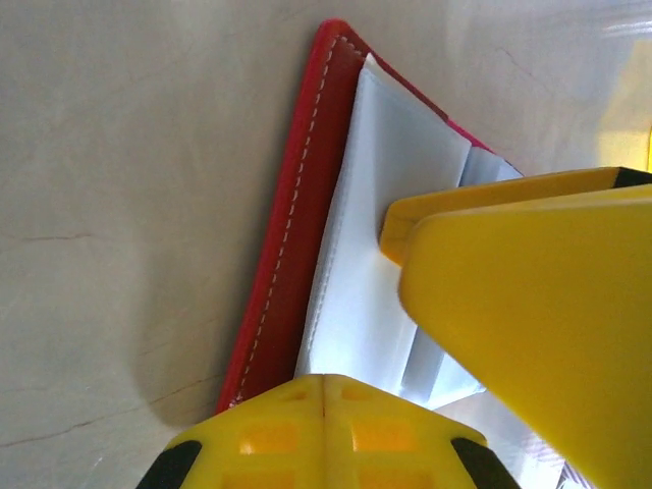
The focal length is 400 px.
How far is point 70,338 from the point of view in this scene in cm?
6.5

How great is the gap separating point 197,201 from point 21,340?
35 millimetres

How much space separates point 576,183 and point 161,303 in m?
0.103

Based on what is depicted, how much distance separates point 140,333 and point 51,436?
0.070ft

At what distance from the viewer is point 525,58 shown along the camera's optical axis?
0.155 m

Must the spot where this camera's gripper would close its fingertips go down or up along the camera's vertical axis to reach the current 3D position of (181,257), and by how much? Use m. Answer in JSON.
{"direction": "up", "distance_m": 0.033}

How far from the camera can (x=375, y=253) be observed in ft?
0.360

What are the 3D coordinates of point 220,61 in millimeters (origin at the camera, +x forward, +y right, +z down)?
(71, -18, -33)

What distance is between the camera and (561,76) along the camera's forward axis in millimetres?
187

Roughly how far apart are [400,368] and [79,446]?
3.84 inches

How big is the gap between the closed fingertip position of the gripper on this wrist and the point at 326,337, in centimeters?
1.5

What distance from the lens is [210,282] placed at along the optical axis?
0.267ft

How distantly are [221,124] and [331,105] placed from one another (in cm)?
2.5

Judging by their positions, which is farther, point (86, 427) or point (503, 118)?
point (503, 118)

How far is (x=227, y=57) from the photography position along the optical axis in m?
0.072

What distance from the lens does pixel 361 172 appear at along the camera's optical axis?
3.81 inches

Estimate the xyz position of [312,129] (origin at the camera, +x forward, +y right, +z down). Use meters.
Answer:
(0.083, -0.002, -0.024)

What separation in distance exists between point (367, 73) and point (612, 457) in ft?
0.262

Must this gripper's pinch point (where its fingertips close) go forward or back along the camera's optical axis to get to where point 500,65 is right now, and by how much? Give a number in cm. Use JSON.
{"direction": "forward", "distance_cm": 5.0}

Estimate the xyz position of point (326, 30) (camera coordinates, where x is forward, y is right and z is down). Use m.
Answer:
(0.081, 0.001, -0.044)

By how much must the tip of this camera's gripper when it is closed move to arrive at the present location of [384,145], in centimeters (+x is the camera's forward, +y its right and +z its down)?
(0.8, 1.5, -6.1)

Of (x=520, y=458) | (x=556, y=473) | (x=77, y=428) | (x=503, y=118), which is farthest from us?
(x=556, y=473)

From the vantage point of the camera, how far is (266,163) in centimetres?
8.3

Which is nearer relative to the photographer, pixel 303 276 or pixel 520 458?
pixel 303 276

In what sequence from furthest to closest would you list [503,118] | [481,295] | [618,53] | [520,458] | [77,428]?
[520,458] > [618,53] > [503,118] > [77,428] > [481,295]

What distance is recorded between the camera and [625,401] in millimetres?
38

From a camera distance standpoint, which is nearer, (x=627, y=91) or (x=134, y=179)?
(x=134, y=179)
